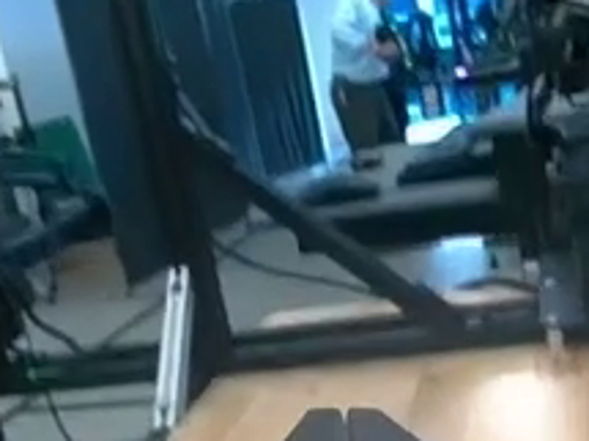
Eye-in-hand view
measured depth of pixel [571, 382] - 65.3 centimetres
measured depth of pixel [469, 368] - 72.4 centimetres
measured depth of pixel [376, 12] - 376.0 centimetres
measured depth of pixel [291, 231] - 79.9 centimetres
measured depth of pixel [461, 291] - 88.8 centimetres
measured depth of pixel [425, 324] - 78.7 centimetres
